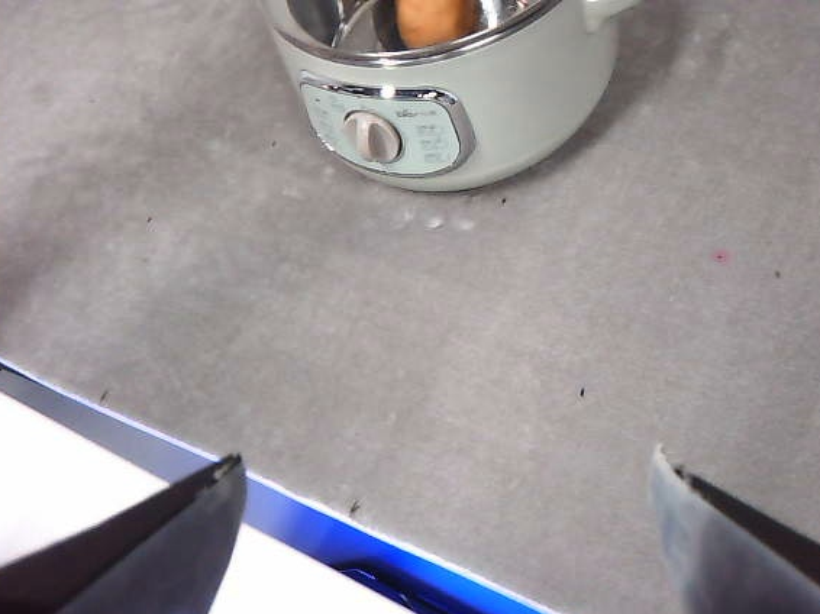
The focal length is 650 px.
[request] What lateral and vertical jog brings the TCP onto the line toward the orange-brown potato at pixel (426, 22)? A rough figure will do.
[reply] left: 2 centimetres, then up: 12 centimetres
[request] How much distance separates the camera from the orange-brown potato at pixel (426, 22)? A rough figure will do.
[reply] 46 centimetres
